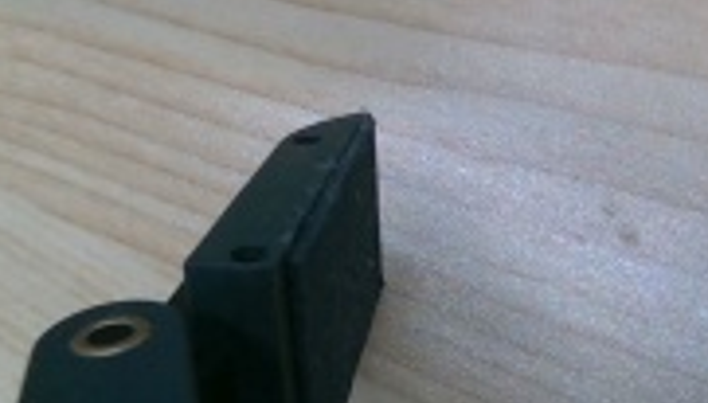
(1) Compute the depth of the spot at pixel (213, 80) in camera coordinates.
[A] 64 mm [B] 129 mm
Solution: B
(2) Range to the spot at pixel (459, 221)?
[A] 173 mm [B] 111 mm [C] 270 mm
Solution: B
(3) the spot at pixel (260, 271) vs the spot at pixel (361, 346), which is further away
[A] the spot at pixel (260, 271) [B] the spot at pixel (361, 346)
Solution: B
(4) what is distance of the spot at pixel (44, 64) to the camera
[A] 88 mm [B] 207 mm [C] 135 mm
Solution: C
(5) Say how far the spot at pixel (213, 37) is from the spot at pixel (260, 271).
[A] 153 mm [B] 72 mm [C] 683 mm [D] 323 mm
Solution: B
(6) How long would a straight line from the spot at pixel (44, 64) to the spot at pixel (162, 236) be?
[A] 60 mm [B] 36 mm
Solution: B
